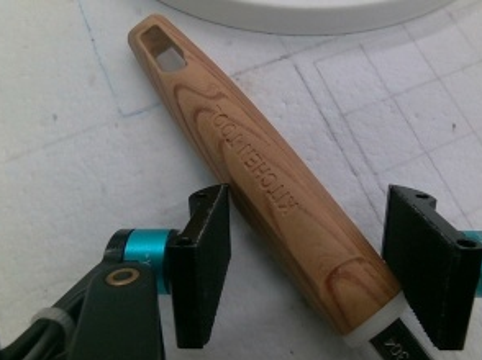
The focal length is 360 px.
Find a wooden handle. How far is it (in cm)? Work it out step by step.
Pixel: (335, 265)
Edge pixels: (231, 188), (287, 145)
Apparent size = sqrt((287 - 231)**2 + (188 - 145)**2) = 71 px
Real size ~ 2.0 cm
Distance from the camera = focal length * real size / apparent size = 360 * 2.0 / 71 = 10.1 cm
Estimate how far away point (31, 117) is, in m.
0.120
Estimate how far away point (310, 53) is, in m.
0.130
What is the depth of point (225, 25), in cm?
13.3
